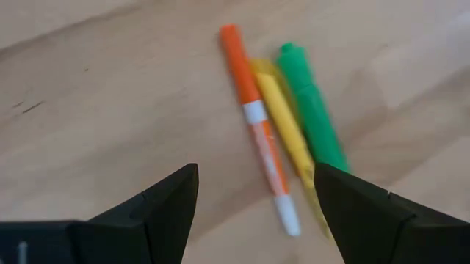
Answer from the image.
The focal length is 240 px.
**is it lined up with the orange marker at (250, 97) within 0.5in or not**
nope

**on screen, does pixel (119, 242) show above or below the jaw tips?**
below

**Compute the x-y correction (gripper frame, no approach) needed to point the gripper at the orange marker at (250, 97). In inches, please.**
0.1in left, then 1.1in up

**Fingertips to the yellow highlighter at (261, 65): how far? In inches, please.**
2.9in

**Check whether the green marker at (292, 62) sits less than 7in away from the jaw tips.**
yep

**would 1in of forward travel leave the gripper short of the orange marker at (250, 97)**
yep

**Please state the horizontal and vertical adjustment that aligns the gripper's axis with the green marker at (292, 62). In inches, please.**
0.9in right, then 1.8in up

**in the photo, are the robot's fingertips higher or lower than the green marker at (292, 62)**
lower

